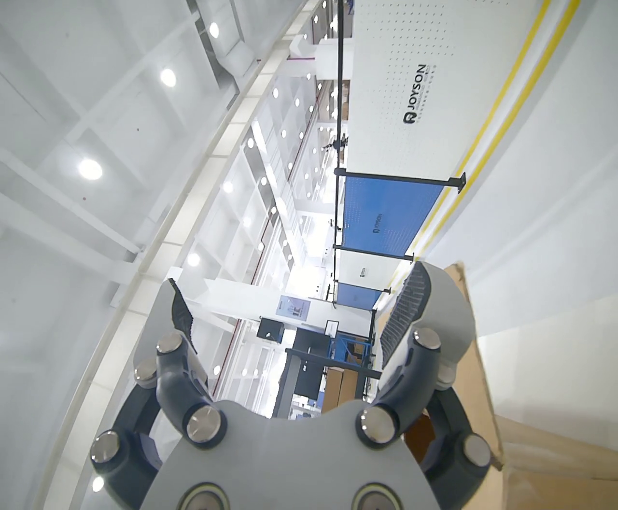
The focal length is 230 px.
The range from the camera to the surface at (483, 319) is 52 inches.
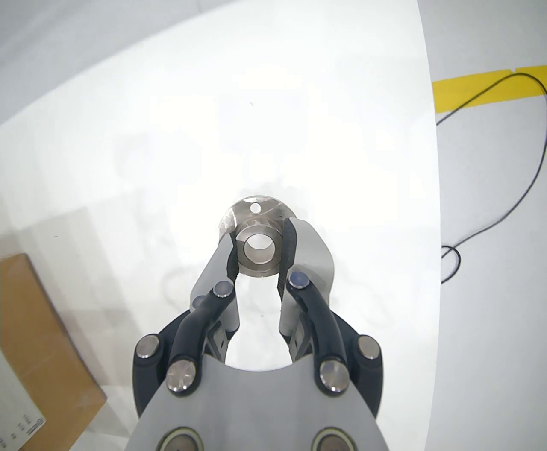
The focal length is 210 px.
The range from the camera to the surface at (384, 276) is 7 inches.
